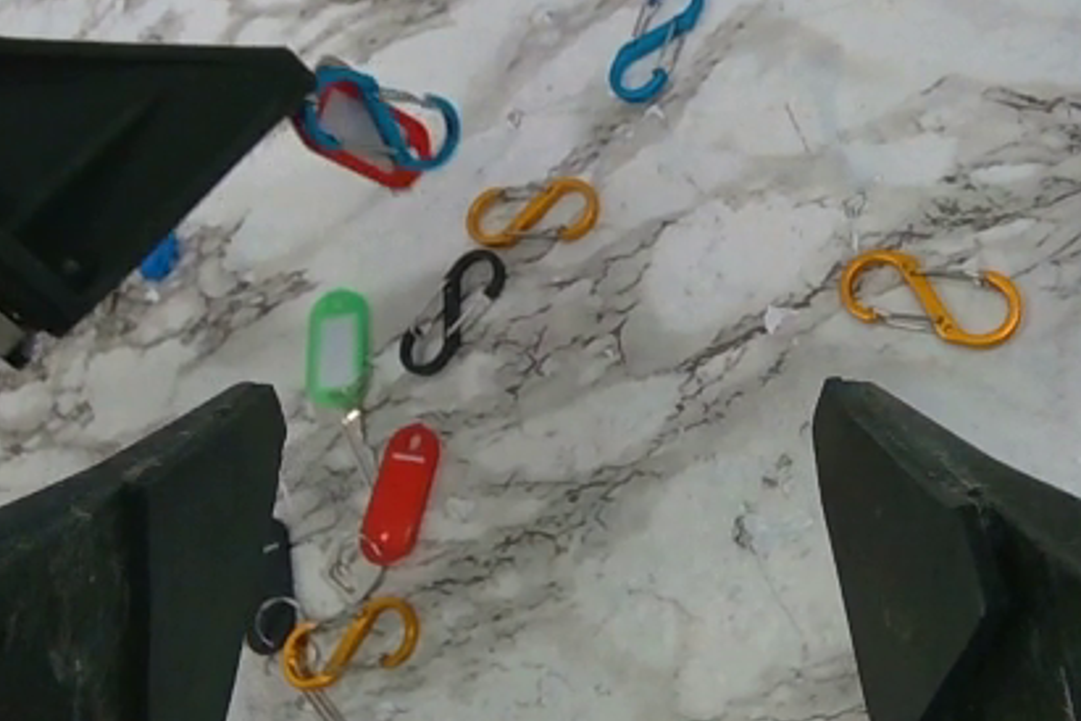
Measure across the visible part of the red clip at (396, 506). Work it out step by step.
Physical span ≈ 4.8 cm
Edge pixels: (380, 565), (419, 426)
Span in pixels = sqrt((419 - 380)^2 + (565 - 426)^2) = 144 px
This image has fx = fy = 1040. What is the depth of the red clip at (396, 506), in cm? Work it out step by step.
Distance from the camera = focal length * physical span / span in pixels = 1040 * 4.8 / 144 = 34.7 cm
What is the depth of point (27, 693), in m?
0.080
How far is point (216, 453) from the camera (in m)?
0.122
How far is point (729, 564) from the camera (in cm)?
30.0
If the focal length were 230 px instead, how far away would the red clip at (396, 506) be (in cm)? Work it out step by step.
Distance from the camera = focal length * physical span / span in pixels = 230 * 4.8 / 144 = 7.7 cm
